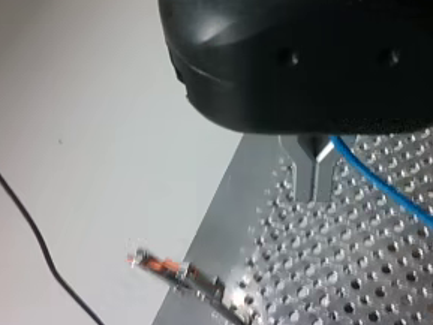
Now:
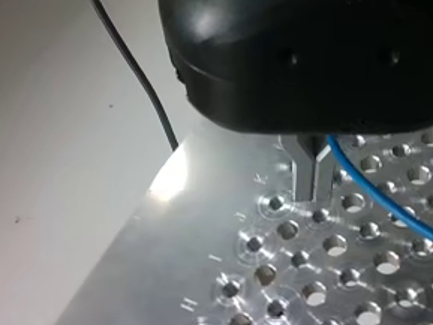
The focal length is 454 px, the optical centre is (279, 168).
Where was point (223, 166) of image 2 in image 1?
out of view
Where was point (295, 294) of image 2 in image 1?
out of view
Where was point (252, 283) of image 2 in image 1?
out of view
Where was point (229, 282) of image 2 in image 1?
out of view
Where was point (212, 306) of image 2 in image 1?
out of view
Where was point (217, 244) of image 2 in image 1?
out of view
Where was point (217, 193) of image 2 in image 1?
out of view
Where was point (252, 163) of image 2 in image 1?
out of view
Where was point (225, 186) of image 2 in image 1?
out of view
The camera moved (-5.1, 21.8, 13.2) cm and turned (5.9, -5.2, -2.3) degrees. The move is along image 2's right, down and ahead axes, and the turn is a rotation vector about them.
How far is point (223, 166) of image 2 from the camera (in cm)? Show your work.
Same point in image 1: out of view, so can't triangulate
Depth by eye: about 21.0 cm
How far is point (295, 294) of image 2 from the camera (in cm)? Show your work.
Same point in image 1: out of view, so can't triangulate
Depth by eye: about 16.7 cm
